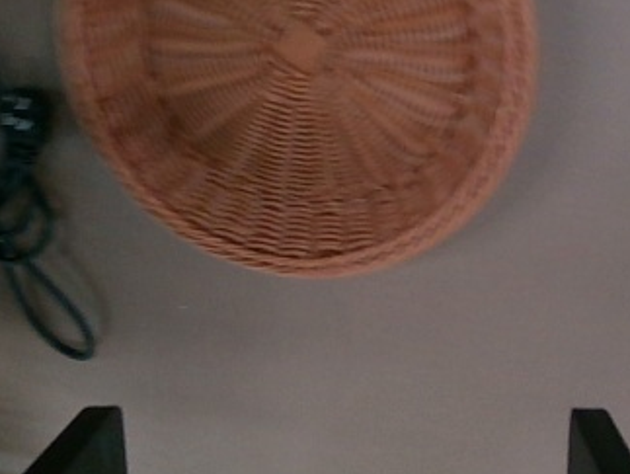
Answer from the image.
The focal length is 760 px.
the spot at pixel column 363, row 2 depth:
46.8 centimeters
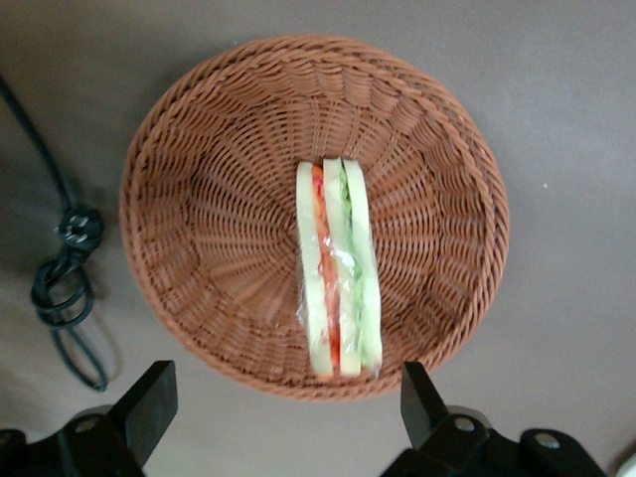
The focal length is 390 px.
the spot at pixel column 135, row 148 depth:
27.6 centimeters
